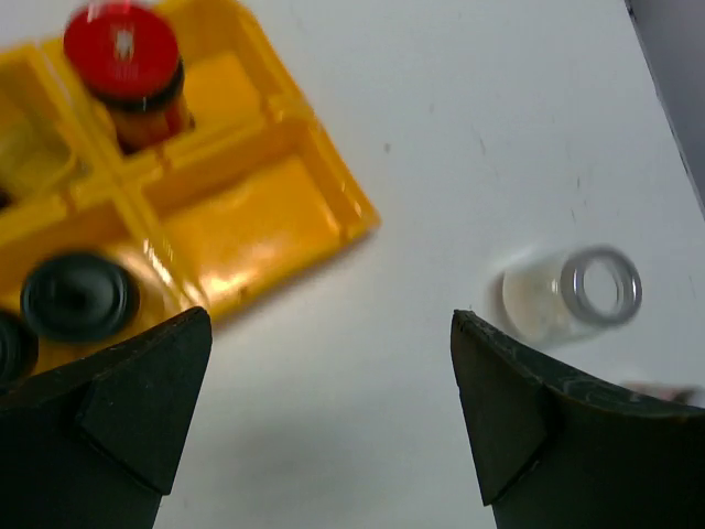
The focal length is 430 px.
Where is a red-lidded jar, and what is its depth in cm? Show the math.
Pixel: (121, 49)
Edge pixels: (94, 94), (176, 43)
Size in pixels = √((176 - 94)² + (94 - 43)²) = 97 px
Actual size ≈ 5.9 cm
Depth = focal length × actual size / size in pixels = 430 × 5.9 / 97 = 26.2 cm
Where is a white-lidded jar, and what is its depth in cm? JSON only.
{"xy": [566, 297], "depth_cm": 36.4}
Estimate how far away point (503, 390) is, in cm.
9.8
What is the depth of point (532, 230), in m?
0.468
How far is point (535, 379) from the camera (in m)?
0.085
